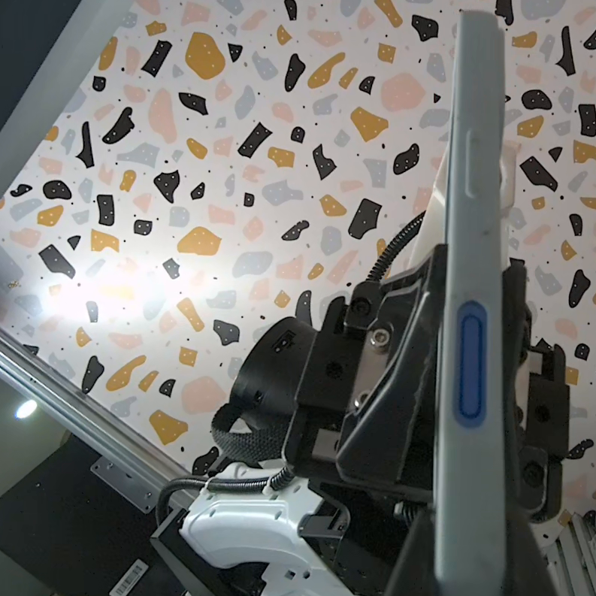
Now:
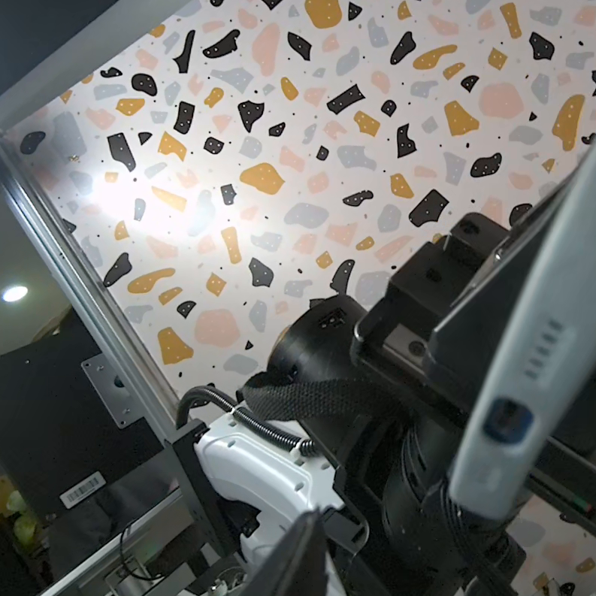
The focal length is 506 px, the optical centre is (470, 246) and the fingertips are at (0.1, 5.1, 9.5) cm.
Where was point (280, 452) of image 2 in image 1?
[255, 497]
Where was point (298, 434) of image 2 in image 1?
[267, 473]
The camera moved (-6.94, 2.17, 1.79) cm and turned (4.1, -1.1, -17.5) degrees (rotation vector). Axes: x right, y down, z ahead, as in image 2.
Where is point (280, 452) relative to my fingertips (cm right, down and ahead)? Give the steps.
Same point in image 1: (255, 497)
Lens distortion: small
Corrected for the turn = (255, 497) rotated by (-4.1, 1.1, 17.5) degrees = (187, 462)
Parallax in x = 187 − 280 = -93 px
Pixels from centre = 187 − 470 = -283 px
Depth = (focal length × move right − pixels from centre × move ahead) ÷ parallax = (506 × (-6.94) − (-283) × 1.79) ÷ (-93) = (-3511.64 − (-506.57)) ÷ (-93) = -3005.07 ÷ (-93) = 32.3 cm
Right of the camera ≈ -12.1 cm
Down from the camera ≈ 12.3 cm
Offset = (right, down, depth) − fingertips = (-12.1, 12.3, 32.3) − (0.1, 5.1, 9.5) = (-12.2, 7.2, 22.8) cm
If I closed now, would that point be between the fingertips? no
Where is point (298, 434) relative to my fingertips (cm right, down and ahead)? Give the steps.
Same point in image 1: (267, 473)
Lens distortion: small
Corrected for the turn = (267, 473) rotated by (-4.1, 1.1, 17.5) degrees = (207, 442)
Parallax in x = 207 − 298 = -91 px
Pixels from centre = 207 − 470 = -263 px
Depth = (focal length × move right − pixels from centre × move ahead) ÷ parallax = (506 × (-6.94) − (-263) × 1.79) ÷ (-91) = (-3511.64 − (-470.77)) ÷ (-91) = -3040.87 ÷ (-91) = 33.4 cm
Right of the camera ≈ -11.3 cm
Down from the camera ≈ 11.6 cm
Offset = (right, down, depth) − fingertips = (-11.3, 11.6, 33.4) − (0.1, 5.1, 9.5) = (-11.4, 6.5, 23.9) cm
If I closed now, would that point be between the fingertips? no
